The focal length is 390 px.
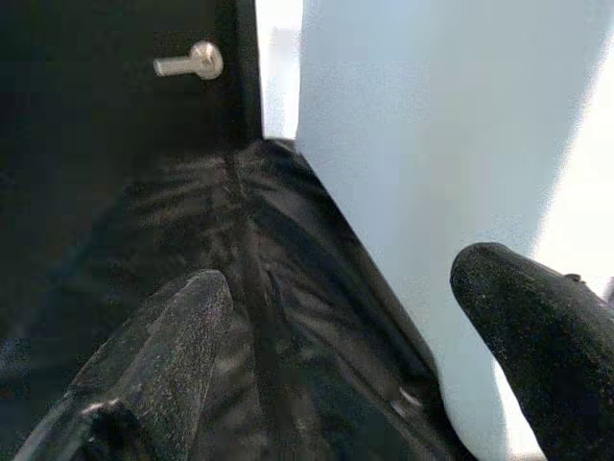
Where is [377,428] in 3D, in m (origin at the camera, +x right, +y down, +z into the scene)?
(0.030, 0.095, 0.185)

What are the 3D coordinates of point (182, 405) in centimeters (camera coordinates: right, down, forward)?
(-2.4, 3.2, 7.0)

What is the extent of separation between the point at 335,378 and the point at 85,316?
0.179 metres

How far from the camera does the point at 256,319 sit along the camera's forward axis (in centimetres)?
25.7

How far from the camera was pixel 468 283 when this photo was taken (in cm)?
9.6

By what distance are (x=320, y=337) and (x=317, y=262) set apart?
0.090 m

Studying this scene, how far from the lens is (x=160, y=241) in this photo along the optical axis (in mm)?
365

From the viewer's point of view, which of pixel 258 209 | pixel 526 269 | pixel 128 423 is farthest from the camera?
pixel 258 209

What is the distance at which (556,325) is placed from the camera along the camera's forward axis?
6.7 centimetres

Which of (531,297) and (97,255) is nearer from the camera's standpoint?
(531,297)

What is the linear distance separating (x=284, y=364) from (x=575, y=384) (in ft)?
0.580

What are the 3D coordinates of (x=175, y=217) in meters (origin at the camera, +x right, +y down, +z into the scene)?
(-0.148, -0.013, 0.411)

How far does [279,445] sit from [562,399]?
14.3cm

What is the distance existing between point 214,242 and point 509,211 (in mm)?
271

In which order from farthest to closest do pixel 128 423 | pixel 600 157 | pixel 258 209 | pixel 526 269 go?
pixel 258 209, pixel 600 157, pixel 526 269, pixel 128 423

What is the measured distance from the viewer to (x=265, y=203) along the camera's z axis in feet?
1.435

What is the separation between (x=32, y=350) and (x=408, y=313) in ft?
0.762

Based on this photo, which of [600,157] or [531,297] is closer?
[531,297]

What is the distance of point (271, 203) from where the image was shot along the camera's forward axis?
0.436 meters

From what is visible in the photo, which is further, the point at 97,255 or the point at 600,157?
the point at 97,255

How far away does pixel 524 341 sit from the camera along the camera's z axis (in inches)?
2.96

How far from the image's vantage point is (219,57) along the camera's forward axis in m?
0.749

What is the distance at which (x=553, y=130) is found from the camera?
0.432 feet
